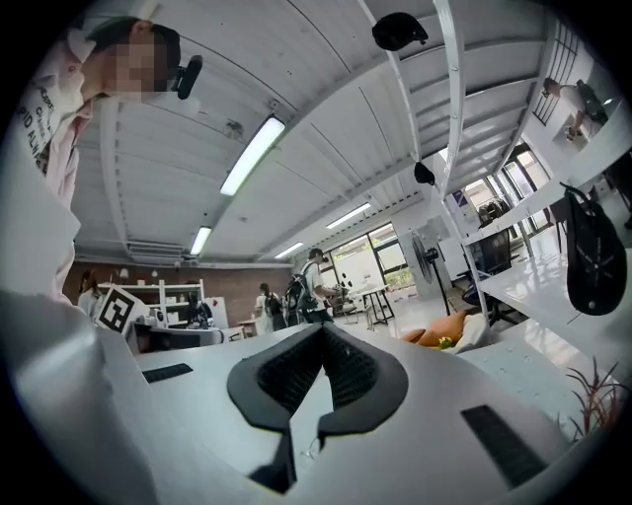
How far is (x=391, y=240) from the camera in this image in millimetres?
4414

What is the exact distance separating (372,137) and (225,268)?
522.0cm

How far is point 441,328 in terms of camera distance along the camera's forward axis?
994 mm

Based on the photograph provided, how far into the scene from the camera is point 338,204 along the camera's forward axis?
3300 millimetres

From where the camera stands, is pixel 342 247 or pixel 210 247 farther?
pixel 342 247

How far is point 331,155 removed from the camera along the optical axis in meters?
2.110

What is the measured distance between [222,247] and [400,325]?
4757 millimetres

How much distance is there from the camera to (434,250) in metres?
1.735

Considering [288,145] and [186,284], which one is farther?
[186,284]

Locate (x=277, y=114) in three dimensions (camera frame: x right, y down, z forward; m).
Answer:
(-0.495, -1.552, 1.304)

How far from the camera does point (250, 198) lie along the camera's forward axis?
250.3 centimetres

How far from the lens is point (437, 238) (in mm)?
3270

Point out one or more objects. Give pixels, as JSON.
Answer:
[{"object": "cup", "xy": [311, 449]}]

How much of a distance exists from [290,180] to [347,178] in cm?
109.1

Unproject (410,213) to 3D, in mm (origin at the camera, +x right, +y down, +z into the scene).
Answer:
(2621, -1119, 3962)

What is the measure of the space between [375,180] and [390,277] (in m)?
2.948

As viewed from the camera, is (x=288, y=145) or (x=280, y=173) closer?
(x=288, y=145)

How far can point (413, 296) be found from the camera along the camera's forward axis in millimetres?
3685
